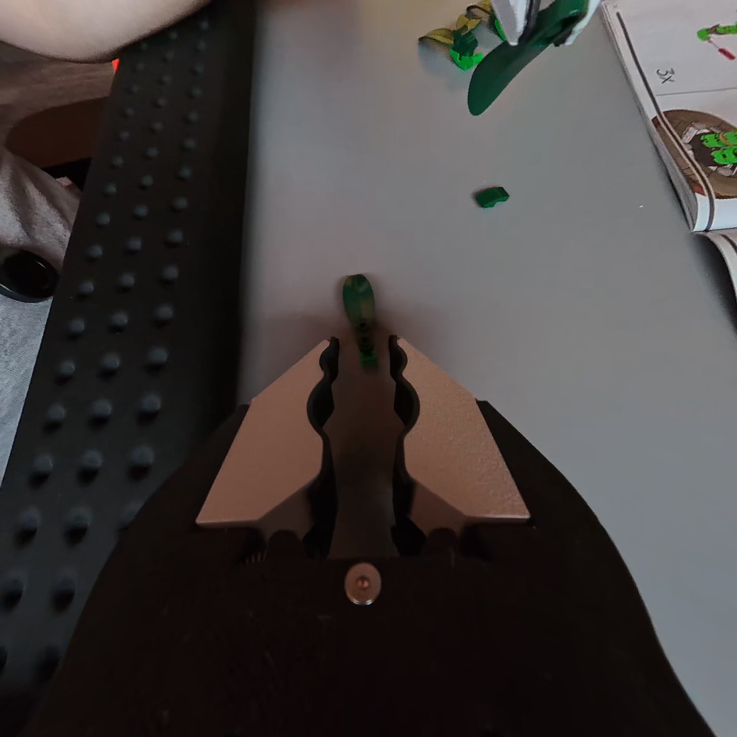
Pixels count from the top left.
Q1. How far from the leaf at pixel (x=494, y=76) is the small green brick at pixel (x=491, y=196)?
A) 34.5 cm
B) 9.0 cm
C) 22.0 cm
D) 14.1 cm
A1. B

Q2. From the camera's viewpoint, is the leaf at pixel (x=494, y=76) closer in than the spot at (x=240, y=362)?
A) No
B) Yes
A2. B

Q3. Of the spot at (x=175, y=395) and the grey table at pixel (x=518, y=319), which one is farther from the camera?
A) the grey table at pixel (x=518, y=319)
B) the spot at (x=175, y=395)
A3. A

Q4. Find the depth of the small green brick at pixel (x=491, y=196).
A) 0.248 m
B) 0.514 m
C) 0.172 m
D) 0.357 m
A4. C

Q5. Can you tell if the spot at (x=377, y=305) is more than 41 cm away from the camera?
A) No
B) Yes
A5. A

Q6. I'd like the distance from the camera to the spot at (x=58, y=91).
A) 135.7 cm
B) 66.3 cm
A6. A

